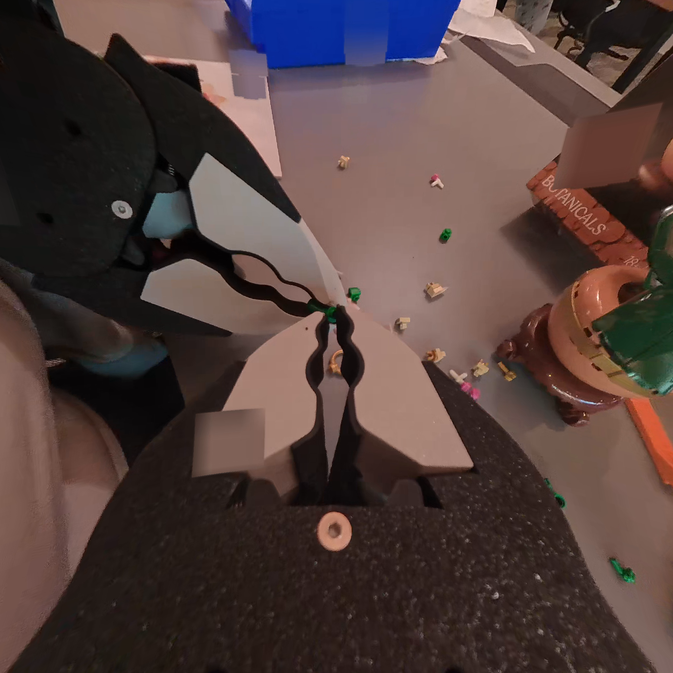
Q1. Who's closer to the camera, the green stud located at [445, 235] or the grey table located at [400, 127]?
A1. the green stud

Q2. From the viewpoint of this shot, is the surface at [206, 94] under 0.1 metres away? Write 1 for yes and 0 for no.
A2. 0

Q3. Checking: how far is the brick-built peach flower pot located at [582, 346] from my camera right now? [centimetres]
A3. 15.8 centimetres

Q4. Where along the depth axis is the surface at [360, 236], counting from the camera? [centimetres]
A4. 25.0 centimetres

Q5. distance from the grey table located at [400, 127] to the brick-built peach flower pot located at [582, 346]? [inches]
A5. 12.4 inches

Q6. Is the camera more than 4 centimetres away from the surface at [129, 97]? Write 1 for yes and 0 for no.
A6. 1

